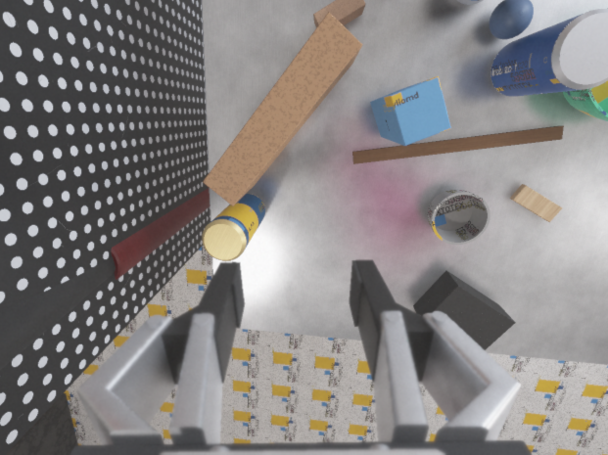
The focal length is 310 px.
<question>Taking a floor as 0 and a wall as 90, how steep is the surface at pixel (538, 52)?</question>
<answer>90°</answer>
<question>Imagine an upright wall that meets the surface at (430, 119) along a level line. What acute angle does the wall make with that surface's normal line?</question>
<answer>0°</answer>
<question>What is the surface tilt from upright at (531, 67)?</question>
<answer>0°</answer>
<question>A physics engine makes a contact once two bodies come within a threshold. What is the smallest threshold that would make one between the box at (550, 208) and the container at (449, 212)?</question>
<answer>45 millimeters</answer>
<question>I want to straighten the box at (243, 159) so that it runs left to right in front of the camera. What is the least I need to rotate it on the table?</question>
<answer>49°</answer>
